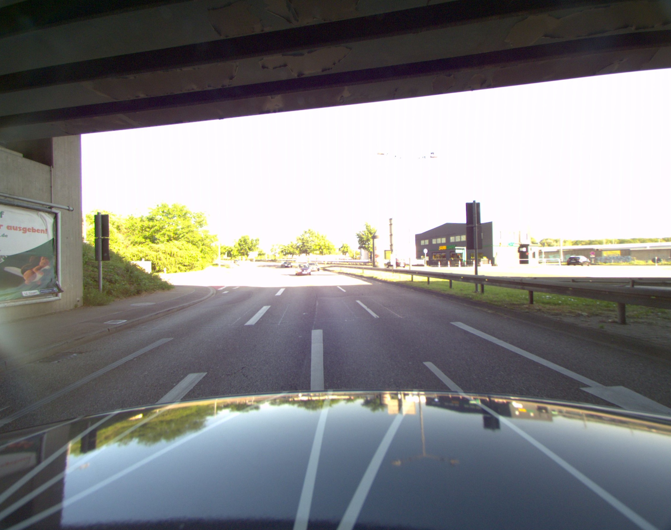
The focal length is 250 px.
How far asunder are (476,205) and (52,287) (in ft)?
47.0

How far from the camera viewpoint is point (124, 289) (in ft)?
34.4

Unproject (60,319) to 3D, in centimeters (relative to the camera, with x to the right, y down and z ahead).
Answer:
(-808, 160, 730)

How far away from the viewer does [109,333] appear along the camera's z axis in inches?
238

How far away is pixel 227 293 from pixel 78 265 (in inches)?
280

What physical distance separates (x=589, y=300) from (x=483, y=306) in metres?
2.63

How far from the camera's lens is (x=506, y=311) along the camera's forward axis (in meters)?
6.85

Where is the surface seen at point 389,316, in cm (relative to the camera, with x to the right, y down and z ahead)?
(155, 149, 744)

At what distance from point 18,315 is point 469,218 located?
14.4 m

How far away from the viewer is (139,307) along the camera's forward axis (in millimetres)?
9316

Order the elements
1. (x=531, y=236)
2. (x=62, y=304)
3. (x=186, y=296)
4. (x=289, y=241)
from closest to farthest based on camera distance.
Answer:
(x=62, y=304) → (x=186, y=296) → (x=531, y=236) → (x=289, y=241)

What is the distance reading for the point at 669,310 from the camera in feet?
13.2

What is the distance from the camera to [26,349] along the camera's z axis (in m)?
4.90

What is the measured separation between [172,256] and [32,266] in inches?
1604

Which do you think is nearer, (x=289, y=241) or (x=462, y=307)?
(x=462, y=307)

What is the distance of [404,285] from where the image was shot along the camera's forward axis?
1411cm

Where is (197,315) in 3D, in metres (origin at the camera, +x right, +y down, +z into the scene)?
(-4.80, 1.76, 8.72)

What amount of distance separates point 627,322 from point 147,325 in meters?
11.8

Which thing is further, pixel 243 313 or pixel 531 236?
pixel 531 236

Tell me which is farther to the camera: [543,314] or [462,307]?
[462,307]

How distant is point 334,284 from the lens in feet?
60.1

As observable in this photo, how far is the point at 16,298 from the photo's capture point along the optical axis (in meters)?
6.54

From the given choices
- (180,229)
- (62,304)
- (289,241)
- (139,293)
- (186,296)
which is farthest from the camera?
(289,241)
